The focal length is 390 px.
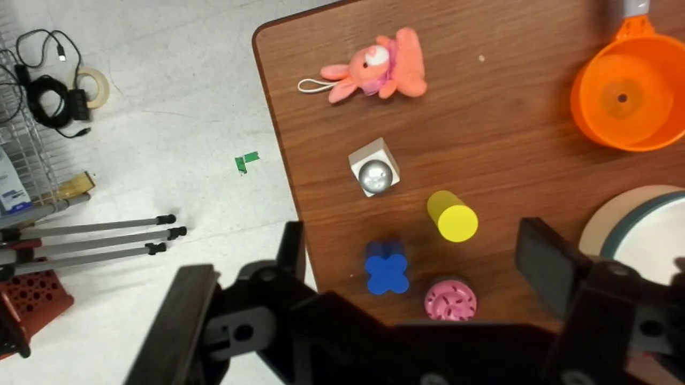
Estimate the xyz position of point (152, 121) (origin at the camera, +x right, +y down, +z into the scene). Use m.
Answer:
(-0.560, -0.211, 1.164)

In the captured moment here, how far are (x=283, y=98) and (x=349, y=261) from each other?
0.553 ft

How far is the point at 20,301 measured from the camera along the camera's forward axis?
111.6 cm

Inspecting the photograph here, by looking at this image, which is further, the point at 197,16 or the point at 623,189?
the point at 197,16

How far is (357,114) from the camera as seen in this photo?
0.36 metres

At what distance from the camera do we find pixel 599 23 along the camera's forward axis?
1.062ft

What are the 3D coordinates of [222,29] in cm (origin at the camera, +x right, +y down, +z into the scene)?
(-32.7, -45.2, 108.7)

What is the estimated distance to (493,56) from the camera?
0.34m

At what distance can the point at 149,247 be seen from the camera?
1.16 metres

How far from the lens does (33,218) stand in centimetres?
108.7

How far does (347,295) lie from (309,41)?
245 mm

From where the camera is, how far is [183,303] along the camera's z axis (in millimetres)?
100

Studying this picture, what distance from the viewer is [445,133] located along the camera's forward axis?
354 mm

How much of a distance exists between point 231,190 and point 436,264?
0.91 meters

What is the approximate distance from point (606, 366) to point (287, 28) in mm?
340

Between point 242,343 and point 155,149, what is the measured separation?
3.959 feet

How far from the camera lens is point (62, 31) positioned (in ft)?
3.73

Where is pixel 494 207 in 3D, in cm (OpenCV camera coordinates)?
(14.2, 1.4, 36.4)

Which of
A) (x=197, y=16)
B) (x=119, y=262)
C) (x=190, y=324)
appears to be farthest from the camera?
(x=119, y=262)

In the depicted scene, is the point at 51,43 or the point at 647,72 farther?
the point at 51,43

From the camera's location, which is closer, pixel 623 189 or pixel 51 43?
pixel 623 189

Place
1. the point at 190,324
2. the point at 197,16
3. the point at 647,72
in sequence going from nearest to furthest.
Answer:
the point at 190,324, the point at 647,72, the point at 197,16

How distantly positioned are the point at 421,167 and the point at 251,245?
938 millimetres
